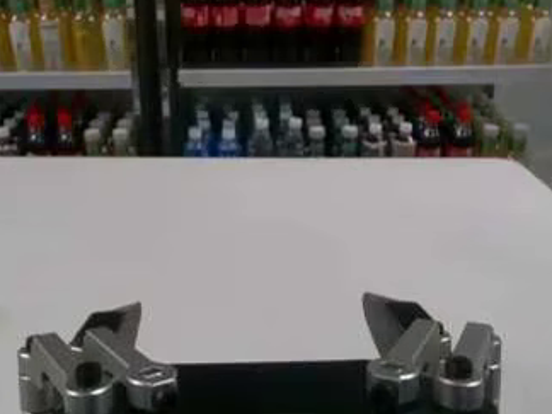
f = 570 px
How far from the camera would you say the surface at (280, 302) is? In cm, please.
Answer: 42 cm
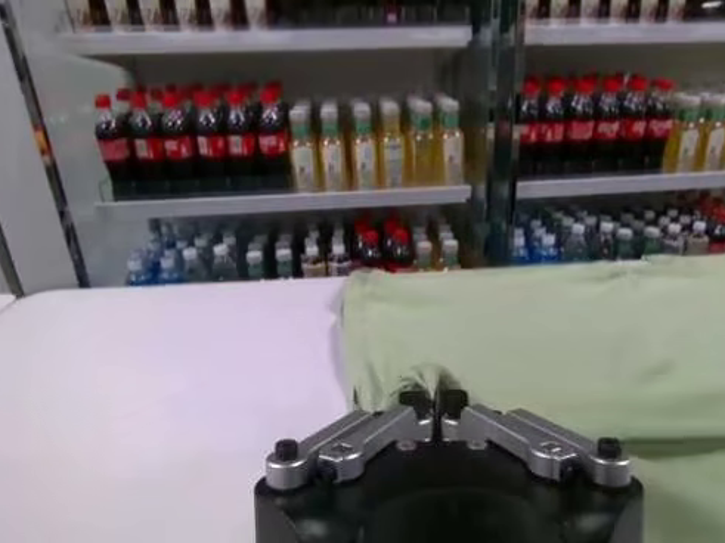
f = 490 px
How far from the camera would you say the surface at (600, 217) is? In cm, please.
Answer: 139 cm
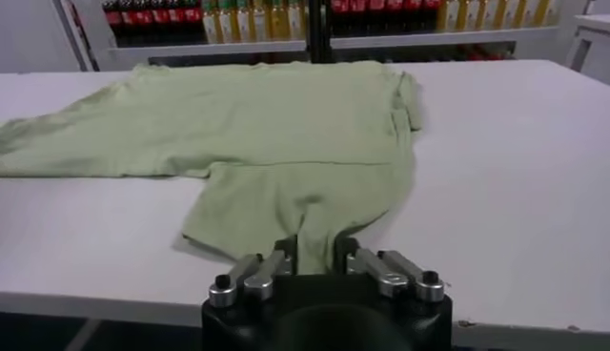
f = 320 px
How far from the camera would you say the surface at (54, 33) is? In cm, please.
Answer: 206 cm
